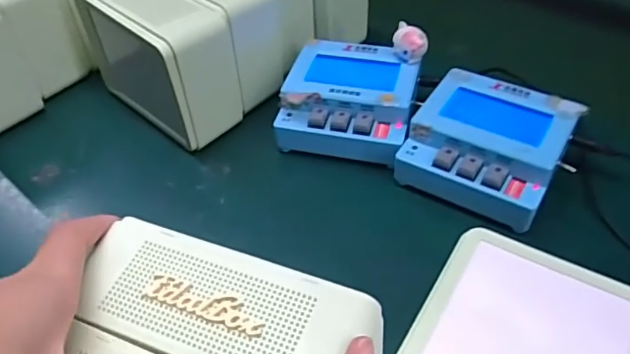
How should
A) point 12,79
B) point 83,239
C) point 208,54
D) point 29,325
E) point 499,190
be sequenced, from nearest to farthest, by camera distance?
point 29,325 → point 83,239 → point 499,190 → point 208,54 → point 12,79

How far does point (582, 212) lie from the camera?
0.383 m

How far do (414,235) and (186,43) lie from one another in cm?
21.1

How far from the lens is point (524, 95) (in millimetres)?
399

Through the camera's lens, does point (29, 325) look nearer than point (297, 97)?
Yes

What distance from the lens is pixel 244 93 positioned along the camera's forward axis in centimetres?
45.3

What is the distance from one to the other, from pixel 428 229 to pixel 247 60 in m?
0.198

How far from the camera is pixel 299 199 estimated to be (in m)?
0.414

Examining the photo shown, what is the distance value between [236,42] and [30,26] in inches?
7.29

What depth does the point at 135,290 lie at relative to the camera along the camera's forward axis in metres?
0.232

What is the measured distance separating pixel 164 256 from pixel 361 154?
0.201 meters

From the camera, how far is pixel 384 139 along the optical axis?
1.312 feet

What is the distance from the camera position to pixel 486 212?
369mm

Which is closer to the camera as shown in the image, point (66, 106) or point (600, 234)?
point (600, 234)

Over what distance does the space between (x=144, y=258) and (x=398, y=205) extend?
21.3 cm

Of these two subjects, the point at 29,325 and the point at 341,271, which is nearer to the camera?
the point at 29,325

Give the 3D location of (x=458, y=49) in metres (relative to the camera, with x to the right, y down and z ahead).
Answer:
(0.264, -0.234, 0.988)

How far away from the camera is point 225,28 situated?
1.320ft

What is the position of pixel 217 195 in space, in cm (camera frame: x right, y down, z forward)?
(-7.5, 1.4, 41.0)

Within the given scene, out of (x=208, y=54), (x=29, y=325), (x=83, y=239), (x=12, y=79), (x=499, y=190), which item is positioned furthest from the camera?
(x=12, y=79)

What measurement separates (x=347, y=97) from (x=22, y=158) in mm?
279

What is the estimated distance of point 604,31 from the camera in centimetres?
77.9

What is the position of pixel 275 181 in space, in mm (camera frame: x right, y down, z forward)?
(-31, 3, 422)
